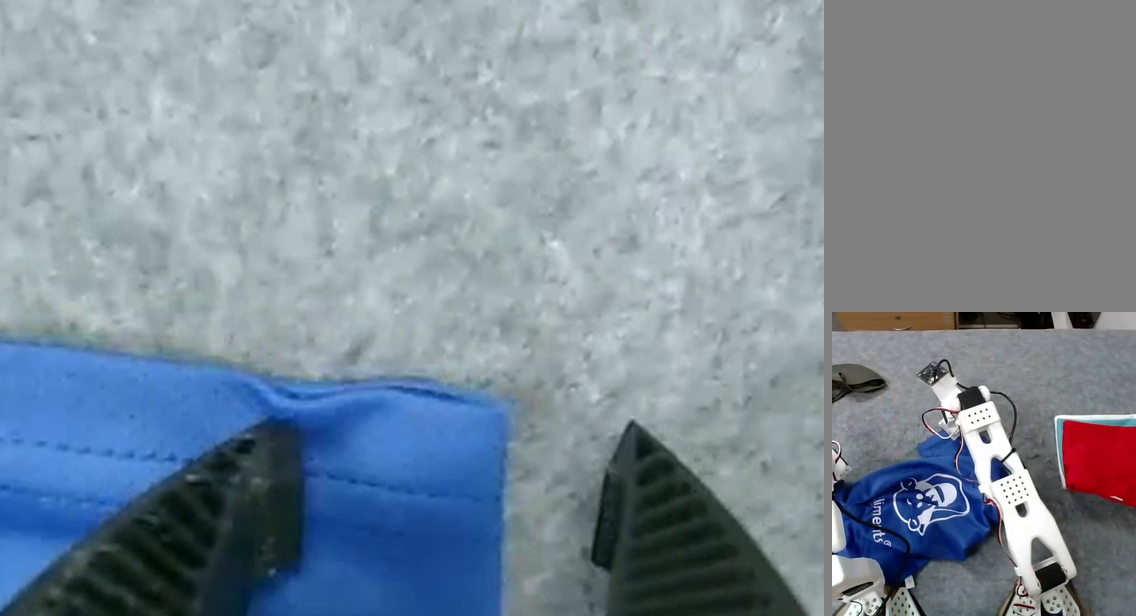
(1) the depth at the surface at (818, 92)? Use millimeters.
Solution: Approx. 123 millimeters.
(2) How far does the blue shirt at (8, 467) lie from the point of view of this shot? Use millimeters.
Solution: Approx. 114 millimeters.
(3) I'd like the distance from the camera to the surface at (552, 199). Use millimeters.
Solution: Approx. 123 millimeters.
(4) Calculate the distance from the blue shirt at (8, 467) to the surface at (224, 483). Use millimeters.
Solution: Approx. 27 millimeters.
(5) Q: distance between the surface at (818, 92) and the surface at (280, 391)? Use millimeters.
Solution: Approx. 76 millimeters.
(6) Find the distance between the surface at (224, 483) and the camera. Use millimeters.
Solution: Approx. 112 millimeters.
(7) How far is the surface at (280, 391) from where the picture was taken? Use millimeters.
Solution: Approx. 120 millimeters.
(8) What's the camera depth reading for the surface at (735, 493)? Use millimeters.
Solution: Approx. 132 millimeters.
